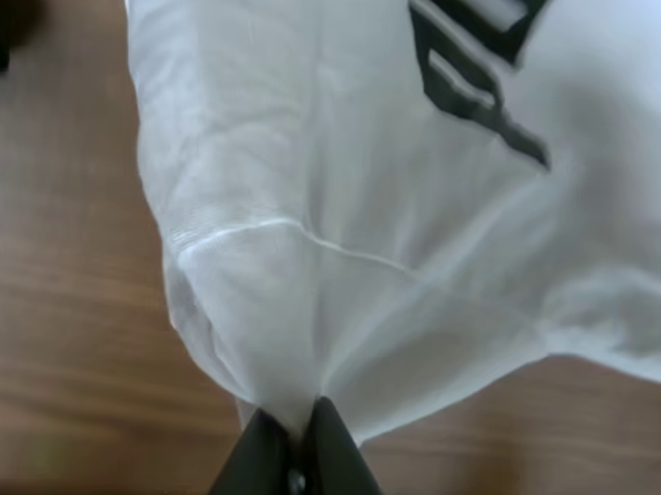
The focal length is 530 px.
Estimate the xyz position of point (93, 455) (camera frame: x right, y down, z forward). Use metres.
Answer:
(-0.167, 0.146, 0.364)

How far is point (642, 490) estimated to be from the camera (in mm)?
616

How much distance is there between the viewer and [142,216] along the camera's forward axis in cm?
26.6

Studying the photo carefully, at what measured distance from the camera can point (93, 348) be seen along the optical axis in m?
0.309

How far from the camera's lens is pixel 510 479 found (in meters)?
0.526

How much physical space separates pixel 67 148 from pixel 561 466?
20.88 inches

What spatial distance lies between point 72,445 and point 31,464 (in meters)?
0.034

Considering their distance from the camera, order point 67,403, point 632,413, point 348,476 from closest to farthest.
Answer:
point 348,476 < point 67,403 < point 632,413

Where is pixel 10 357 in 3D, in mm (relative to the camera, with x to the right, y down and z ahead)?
(-187, 65, 298)

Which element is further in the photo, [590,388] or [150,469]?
[590,388]

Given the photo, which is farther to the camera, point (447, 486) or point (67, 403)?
point (447, 486)

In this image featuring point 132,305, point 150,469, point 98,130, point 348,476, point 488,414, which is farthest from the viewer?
point 488,414

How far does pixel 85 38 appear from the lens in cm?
21.2

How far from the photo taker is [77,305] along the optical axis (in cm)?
28.8

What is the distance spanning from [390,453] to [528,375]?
130 mm

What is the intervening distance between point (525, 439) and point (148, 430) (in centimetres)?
33.0

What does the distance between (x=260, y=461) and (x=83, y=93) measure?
20.8 centimetres

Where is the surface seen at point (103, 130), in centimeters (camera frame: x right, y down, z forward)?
(-10.5, -5.4, 23.6)

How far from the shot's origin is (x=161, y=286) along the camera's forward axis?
0.295 metres

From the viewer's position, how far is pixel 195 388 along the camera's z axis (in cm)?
34.9

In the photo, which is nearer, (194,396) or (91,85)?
(91,85)

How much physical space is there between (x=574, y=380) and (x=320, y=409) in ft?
1.393

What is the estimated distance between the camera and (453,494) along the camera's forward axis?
518 millimetres
